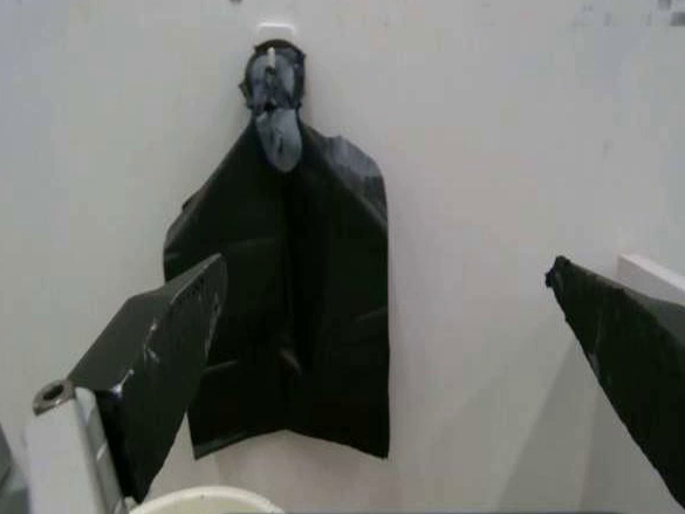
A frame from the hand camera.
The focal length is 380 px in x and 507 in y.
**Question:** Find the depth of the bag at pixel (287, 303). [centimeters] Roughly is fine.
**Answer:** About 54 cm.

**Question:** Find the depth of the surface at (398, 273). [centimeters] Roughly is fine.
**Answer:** About 55 cm.

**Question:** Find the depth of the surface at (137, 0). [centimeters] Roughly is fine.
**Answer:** About 48 cm.

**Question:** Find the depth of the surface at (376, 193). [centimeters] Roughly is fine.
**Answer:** About 49 cm.

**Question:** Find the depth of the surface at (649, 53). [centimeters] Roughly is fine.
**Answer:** About 50 cm.

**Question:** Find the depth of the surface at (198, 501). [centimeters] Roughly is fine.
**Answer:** About 41 cm.

